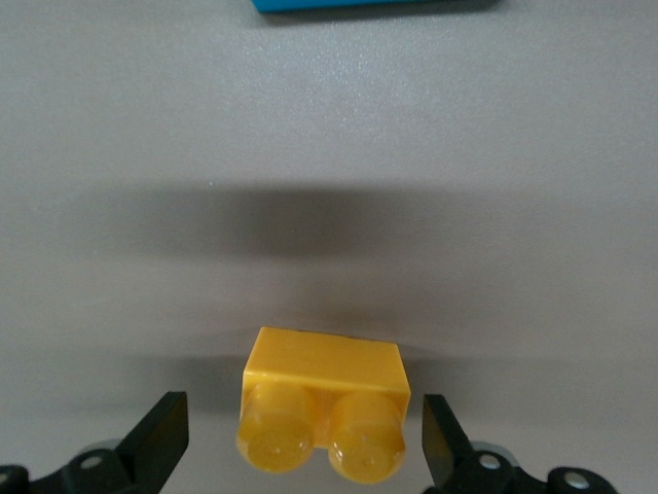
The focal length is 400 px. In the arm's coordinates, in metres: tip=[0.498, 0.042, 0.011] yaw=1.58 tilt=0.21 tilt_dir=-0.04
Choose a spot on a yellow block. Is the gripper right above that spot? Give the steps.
Yellow block: at (330, 391)
Spot straight below the gripper: (307, 402)
Offset right in the image ≈ 0.010 m
Offset up in the image ≈ 0.015 m
Image right, in the arm's axes = (cos(yaw), sin(yaw)) = (cos(1.58), sin(1.58)) = (-0.009, 1.000)
Image up, in the arm's axes = (-sin(yaw), cos(yaw)) = (-1.000, -0.009)
Move = offset right × image right + offset up × image up = 0.010 × (-0.009, 1.000) + 0.015 × (-1.000, -0.009) = (-0.015, 0.010) m
Target = tip + move = (0.498, 0.042) + (-0.015, 0.010) = (0.483, 0.052) m
Distance to move = √((-0.015)² + 0.010²) = 0.018 m
Lined up (within 0.02 m)? 0.018 < 0.02, so yes
